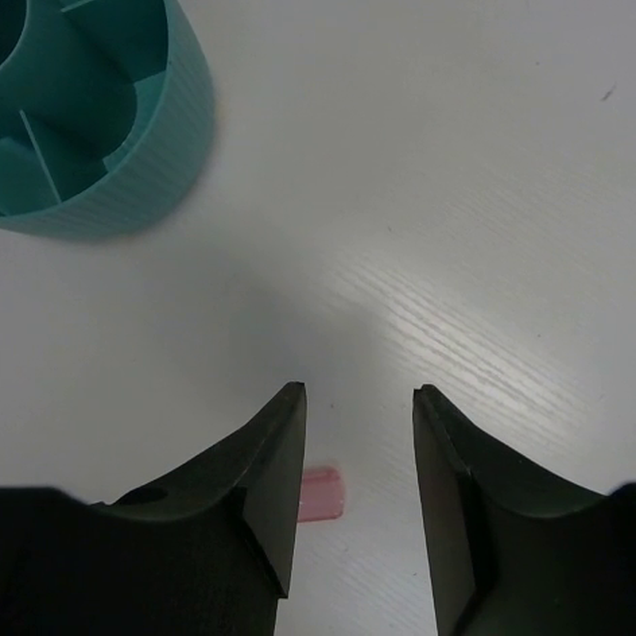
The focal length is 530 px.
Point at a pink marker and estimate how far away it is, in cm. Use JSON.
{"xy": [321, 492], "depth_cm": 30.2}
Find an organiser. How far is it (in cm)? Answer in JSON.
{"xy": [49, 111], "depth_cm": 22.2}
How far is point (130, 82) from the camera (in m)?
0.277
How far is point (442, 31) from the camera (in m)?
0.309
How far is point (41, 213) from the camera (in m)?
0.211
